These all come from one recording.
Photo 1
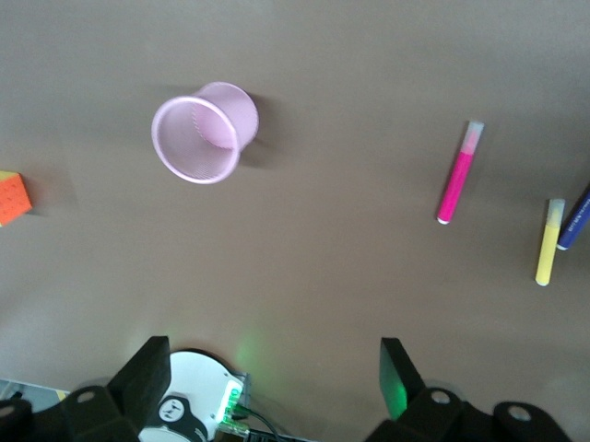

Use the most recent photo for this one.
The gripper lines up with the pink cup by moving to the left.
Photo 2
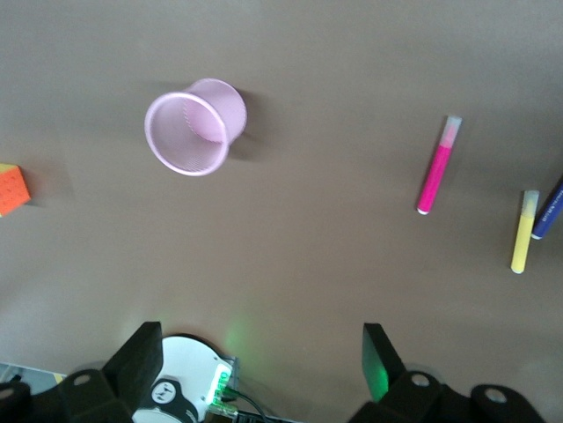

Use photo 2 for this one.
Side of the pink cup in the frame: left.
